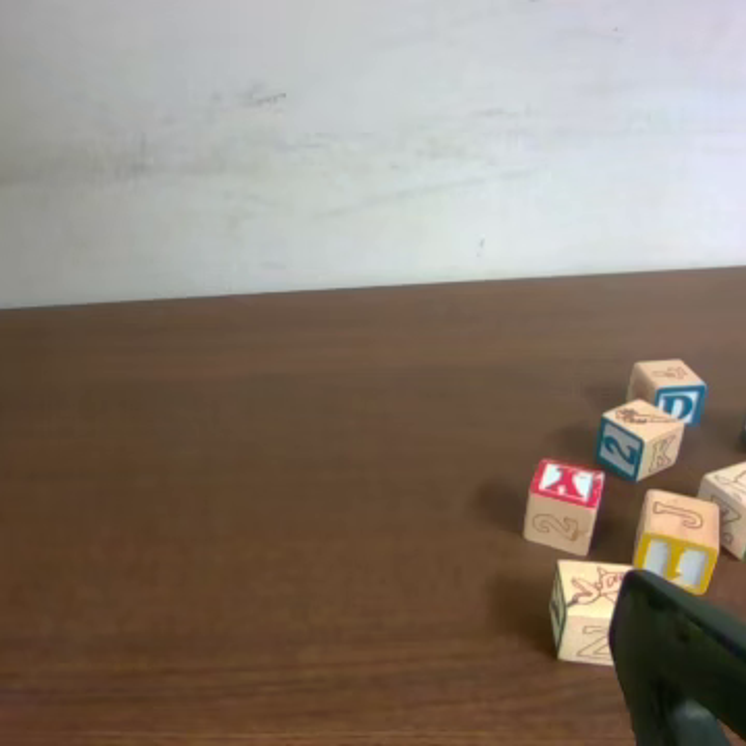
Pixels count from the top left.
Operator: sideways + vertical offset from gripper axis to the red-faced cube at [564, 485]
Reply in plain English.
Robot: Shift 13.4 cm right and 12.0 cm down.
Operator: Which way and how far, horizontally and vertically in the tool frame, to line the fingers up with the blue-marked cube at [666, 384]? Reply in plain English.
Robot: Move 22.3 cm right and 10.7 cm down.
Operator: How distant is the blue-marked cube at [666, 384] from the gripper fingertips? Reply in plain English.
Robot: The gap is 37.5 cm.
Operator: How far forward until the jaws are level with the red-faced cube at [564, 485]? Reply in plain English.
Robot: 19.8 cm.
